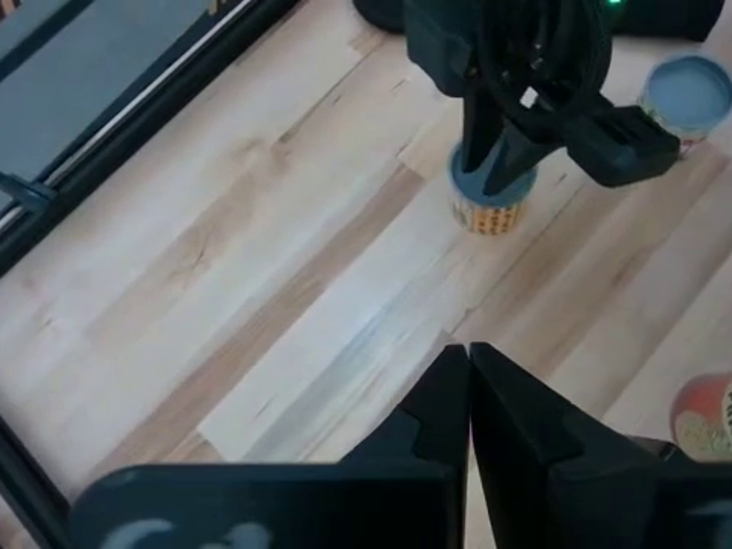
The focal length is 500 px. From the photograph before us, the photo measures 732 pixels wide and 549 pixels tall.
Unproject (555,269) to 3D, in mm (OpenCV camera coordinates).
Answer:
(151, -4, 377)

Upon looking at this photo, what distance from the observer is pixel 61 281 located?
457 millimetres

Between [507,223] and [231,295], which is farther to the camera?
[231,295]

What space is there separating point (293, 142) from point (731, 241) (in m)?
0.374

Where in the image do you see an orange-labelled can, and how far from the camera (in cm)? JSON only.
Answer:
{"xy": [494, 206], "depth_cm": 33.4}

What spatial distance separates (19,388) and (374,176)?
1.127ft

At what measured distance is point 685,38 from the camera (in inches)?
15.84

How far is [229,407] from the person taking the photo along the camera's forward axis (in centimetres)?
39.9

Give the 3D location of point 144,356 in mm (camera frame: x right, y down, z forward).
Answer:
(-180, 67, 424)

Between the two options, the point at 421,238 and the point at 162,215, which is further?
the point at 162,215

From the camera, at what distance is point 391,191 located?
0.422 meters

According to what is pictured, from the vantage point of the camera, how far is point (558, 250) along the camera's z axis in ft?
1.249

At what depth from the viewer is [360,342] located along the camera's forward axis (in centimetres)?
39.2

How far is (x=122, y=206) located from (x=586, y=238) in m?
0.403

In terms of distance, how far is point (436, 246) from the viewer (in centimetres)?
40.1

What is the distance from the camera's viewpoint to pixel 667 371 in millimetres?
299

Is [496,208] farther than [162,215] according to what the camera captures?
No

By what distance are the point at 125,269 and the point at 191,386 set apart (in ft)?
0.401
